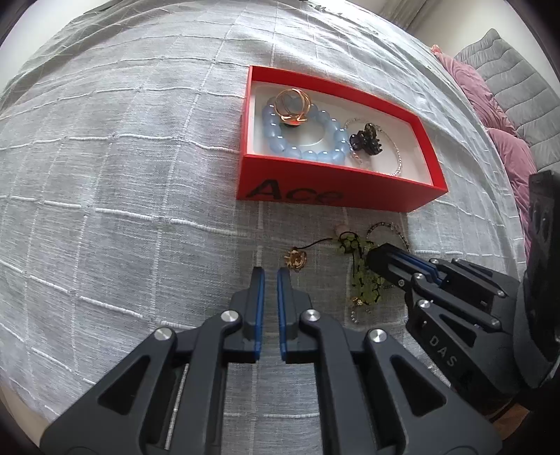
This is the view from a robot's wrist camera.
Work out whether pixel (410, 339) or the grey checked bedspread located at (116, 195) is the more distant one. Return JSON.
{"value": "pixel (410, 339)"}

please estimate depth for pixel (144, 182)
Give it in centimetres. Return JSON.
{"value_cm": 14.5}

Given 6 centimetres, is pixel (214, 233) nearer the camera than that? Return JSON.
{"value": false}

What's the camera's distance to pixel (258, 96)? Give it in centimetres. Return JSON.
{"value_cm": 14.3}

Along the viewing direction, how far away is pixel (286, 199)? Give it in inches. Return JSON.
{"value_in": 6.3}

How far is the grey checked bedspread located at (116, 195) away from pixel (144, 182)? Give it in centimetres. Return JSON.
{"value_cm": 2.6}

